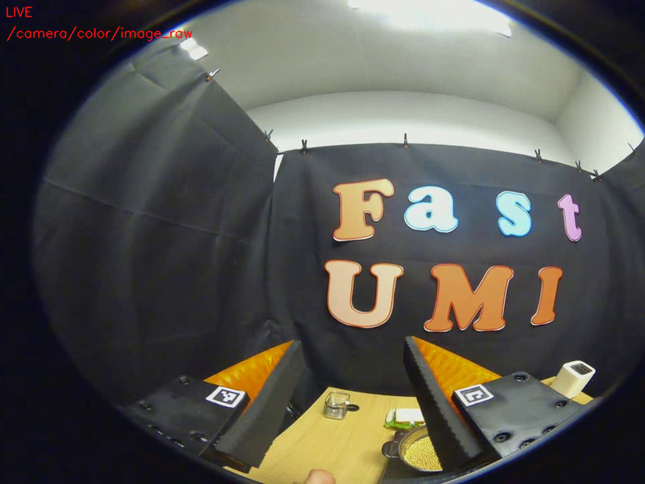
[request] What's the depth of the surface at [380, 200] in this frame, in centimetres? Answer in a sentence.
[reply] From where the picture was taken, the surface at [380, 200] is about 89.1cm away.
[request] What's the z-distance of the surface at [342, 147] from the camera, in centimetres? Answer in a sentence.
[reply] The range from the camera to the surface at [342, 147] is 105.8cm.
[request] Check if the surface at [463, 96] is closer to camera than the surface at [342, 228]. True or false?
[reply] false
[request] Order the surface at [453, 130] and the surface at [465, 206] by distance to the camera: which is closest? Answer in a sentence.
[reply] Measured from the camera, the closer of the surface at [453, 130] and the surface at [465, 206] is the surface at [465, 206].
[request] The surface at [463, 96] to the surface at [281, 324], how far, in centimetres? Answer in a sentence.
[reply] The segment joining the surface at [463, 96] and the surface at [281, 324] has a length of 236.3cm.
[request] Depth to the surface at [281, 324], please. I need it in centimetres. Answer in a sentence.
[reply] The camera's distance to the surface at [281, 324] comes out to 86.7cm.
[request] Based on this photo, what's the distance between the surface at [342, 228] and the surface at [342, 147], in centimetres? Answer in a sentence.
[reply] From the surface at [342, 228] to the surface at [342, 147] it is 53.3cm.
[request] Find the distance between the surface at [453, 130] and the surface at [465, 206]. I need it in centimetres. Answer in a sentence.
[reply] The distance from the surface at [453, 130] to the surface at [465, 206] is 72.1cm.
